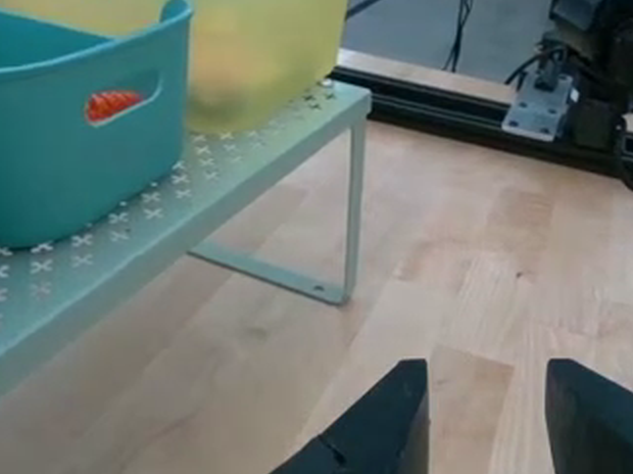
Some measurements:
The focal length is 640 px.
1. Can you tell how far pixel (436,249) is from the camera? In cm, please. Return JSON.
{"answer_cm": 45.4}
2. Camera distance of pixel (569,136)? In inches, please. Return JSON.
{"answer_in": 22.6}
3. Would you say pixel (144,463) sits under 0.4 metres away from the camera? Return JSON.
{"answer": true}
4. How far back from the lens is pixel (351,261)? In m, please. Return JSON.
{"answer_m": 0.387}
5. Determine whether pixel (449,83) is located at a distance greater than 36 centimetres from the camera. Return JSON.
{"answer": true}
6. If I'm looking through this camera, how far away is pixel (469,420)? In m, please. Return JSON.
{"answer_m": 0.324}
